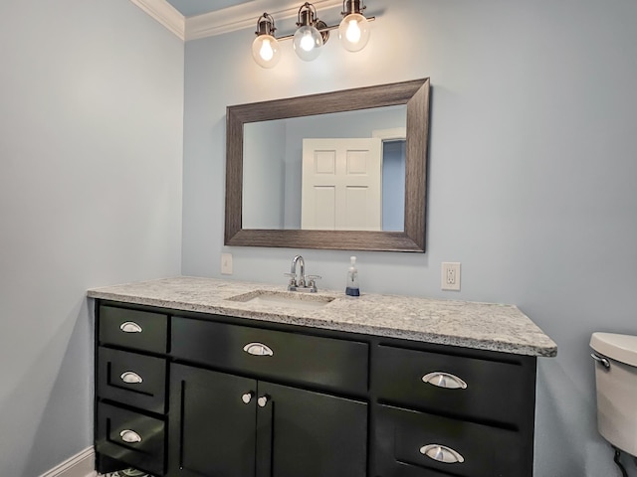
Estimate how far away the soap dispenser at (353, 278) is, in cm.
164.2
